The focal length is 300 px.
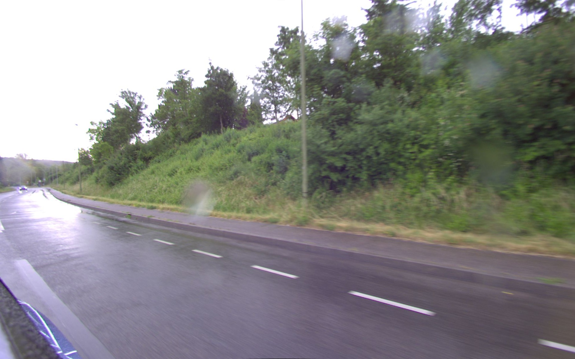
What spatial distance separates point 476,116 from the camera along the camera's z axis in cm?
858

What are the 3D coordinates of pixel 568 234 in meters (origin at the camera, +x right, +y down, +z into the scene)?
(5.55, 1.07, 5.81)

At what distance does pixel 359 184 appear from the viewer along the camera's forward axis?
10.2 metres

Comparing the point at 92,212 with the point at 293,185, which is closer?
the point at 293,185

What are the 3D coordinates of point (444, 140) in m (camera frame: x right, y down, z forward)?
(4.79, -1.08, 8.85)

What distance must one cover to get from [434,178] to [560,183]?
257 cm

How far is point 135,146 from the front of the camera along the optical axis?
31.5m

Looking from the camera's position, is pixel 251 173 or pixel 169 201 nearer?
pixel 251 173

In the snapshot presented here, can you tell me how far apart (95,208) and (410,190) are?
17.4m

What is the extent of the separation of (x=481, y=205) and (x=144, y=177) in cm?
2435

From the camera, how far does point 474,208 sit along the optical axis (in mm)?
7256

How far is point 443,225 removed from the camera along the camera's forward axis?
7.35 metres

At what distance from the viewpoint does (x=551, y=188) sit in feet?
22.3

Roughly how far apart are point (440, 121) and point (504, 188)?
2.89 m

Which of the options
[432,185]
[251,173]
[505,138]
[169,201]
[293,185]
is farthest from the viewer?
[169,201]

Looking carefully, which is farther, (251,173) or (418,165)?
(251,173)

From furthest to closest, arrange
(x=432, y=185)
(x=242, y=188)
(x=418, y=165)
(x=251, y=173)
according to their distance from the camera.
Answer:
(x=251, y=173) → (x=242, y=188) → (x=418, y=165) → (x=432, y=185)

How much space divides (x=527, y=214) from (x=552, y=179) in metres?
1.30

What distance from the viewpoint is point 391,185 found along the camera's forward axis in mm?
9461

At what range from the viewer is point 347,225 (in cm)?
817

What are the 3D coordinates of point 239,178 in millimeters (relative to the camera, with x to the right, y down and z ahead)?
(-2183, -23, 15082)

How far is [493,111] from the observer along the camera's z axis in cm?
774

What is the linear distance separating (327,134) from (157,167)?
18455 millimetres
